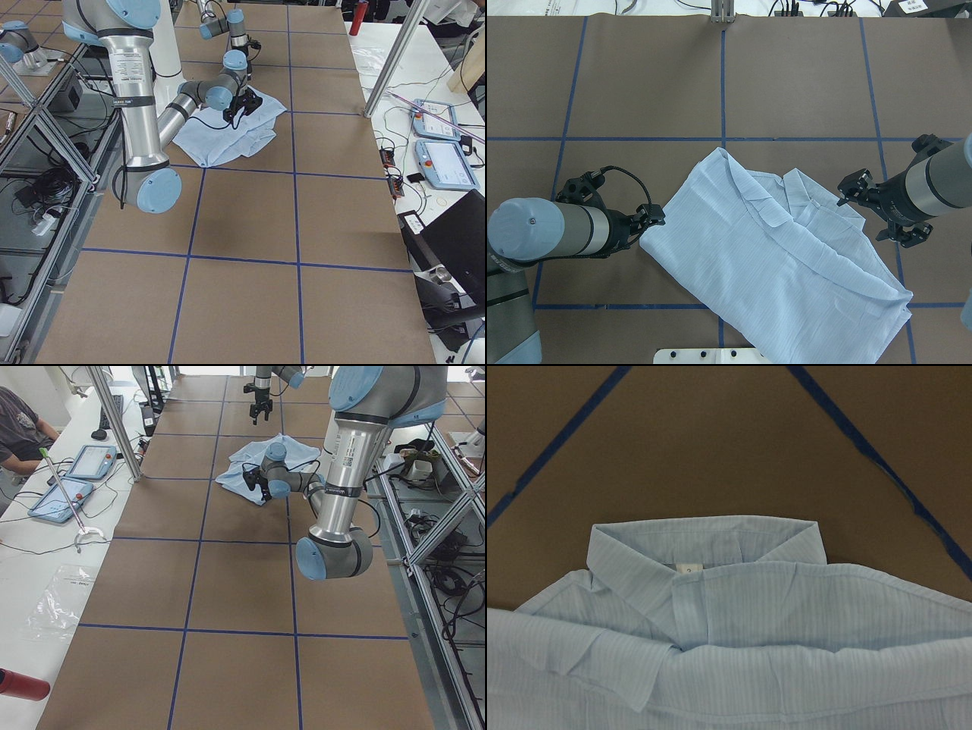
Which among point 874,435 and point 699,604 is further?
point 699,604

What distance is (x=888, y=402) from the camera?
273mm

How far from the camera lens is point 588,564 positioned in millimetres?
326

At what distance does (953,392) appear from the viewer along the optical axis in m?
0.265

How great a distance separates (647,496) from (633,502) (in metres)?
0.015

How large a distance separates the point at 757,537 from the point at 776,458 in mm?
68

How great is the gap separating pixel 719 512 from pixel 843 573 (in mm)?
116

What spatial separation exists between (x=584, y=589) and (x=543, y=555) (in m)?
0.055

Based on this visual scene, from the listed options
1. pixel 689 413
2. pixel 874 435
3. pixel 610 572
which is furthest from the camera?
pixel 610 572

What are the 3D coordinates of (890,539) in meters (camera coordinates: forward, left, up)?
(0.285, -0.130, 0.006)

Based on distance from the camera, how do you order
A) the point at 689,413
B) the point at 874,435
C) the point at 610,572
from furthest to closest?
the point at 610,572 → the point at 689,413 → the point at 874,435

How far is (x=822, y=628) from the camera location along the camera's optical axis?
298 mm

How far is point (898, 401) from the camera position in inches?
10.71

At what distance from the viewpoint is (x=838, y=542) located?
29.2cm

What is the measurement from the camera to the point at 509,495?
333 mm

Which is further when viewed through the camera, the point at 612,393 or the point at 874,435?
the point at 612,393

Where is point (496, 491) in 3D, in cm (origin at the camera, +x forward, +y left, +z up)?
(33.5, 22.4, 5.3)

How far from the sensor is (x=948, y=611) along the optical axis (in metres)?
0.279

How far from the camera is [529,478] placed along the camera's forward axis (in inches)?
12.89

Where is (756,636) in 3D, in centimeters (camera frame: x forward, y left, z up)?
(31.0, -2.4, -7.9)

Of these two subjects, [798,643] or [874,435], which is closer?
[874,435]

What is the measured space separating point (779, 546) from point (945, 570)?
0.436 feet

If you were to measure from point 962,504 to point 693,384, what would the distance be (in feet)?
0.777
